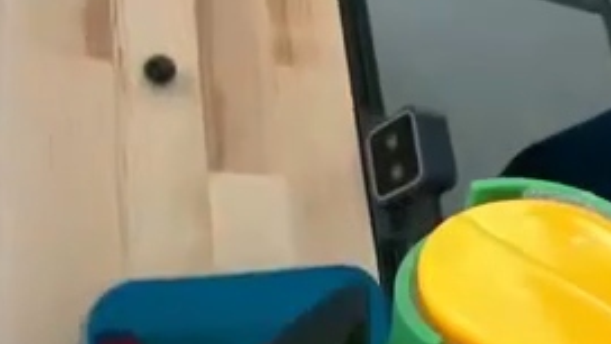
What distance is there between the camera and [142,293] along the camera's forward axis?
0.984 ft

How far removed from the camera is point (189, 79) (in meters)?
0.411

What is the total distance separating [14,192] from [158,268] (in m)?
0.069

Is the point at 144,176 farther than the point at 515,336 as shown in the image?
Yes

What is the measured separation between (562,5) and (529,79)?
1.188 ft

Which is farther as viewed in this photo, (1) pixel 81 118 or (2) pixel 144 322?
(1) pixel 81 118

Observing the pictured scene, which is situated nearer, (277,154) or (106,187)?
(106,187)

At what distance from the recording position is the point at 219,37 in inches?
16.94

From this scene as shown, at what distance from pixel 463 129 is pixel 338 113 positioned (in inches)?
50.66

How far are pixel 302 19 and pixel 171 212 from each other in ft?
0.510

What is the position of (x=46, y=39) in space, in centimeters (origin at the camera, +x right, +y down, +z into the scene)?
(-12.1, -6.3, 38.4)

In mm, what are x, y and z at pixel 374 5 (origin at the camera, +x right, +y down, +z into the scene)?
(163, -383, 1695)

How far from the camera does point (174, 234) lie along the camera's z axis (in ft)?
1.230

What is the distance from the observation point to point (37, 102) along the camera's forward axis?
0.371 meters

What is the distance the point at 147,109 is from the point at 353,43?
0.144 meters

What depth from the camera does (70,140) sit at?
1.217 ft

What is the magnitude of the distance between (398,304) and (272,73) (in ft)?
1.197

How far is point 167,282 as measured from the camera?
0.976 ft

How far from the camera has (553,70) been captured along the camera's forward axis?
1939mm

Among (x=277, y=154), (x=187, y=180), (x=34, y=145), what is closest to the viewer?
(x=34, y=145)

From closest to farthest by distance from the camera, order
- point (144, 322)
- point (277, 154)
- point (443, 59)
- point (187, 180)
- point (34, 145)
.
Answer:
point (144, 322), point (34, 145), point (187, 180), point (277, 154), point (443, 59)

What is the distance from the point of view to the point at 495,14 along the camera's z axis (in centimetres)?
190.2

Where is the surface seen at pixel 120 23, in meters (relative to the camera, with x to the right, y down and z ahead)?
(-0.092, -0.076, 0.406)
